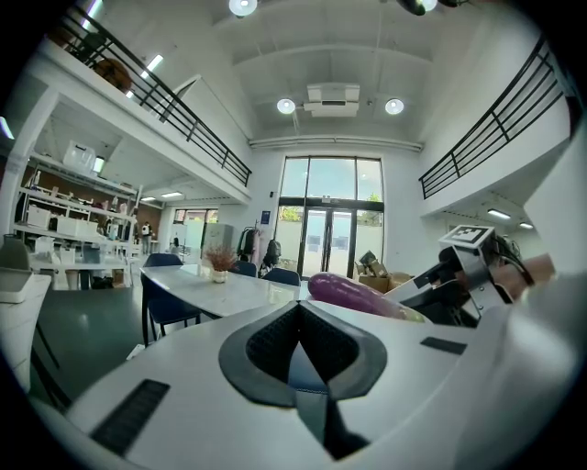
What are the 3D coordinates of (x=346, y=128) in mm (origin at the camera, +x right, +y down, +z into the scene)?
(1780, -3716, 4017)

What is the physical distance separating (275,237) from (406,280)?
13.072 feet

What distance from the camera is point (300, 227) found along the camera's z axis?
453.0 centimetres

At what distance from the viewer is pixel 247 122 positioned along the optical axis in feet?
13.08

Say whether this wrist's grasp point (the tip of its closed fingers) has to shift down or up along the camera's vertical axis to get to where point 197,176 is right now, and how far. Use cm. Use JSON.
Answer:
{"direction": "up", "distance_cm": 137.3}

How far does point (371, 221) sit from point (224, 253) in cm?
438.7

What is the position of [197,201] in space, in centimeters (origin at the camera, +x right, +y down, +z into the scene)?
(-417.7, -139.6, 516.4)

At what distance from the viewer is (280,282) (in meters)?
1.20

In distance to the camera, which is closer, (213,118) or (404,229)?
(213,118)

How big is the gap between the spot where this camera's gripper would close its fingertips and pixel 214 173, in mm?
3898

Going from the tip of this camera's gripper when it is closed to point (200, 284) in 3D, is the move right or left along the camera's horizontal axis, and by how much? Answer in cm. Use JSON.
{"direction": "left", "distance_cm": 61.2}

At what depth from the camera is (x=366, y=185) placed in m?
4.26

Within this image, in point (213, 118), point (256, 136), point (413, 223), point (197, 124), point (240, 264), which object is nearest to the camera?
point (240, 264)

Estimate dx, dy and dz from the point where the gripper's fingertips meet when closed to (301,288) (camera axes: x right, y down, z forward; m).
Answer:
(0.038, 0.365, 0.910)

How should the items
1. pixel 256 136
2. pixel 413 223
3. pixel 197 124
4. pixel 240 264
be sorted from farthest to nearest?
pixel 256 136 > pixel 413 223 > pixel 197 124 > pixel 240 264

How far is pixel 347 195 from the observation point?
4.34m

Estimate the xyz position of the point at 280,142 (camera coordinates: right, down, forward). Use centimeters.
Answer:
(-54.3, -328.5, 446.0)

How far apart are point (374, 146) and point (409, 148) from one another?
1.23 m

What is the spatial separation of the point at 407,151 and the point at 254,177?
573.6 cm

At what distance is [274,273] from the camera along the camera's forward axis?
4.191 feet

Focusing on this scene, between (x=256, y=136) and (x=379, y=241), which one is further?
(x=256, y=136)

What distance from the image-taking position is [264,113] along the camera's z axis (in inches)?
158.35

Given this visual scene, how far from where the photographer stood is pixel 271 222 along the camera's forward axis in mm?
4431

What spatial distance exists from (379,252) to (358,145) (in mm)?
3719

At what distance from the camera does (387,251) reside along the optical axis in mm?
3632

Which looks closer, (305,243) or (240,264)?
(240,264)

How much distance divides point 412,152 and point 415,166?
611 mm
